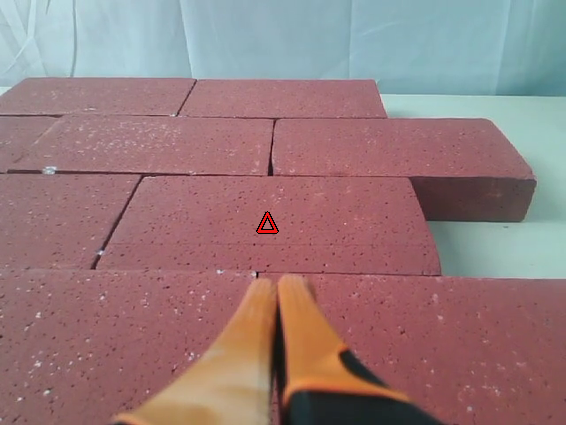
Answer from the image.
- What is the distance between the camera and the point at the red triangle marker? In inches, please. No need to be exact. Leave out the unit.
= 13
